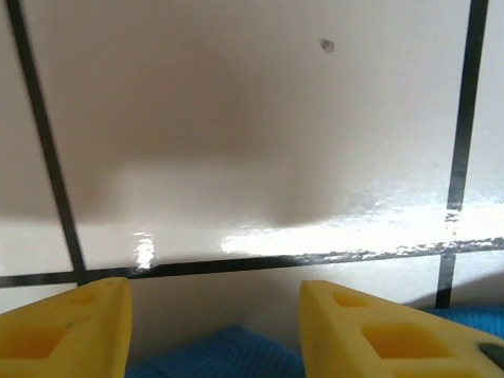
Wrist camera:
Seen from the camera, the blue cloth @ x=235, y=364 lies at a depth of 11 cm.
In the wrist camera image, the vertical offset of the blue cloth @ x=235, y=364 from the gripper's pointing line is 3 cm down.
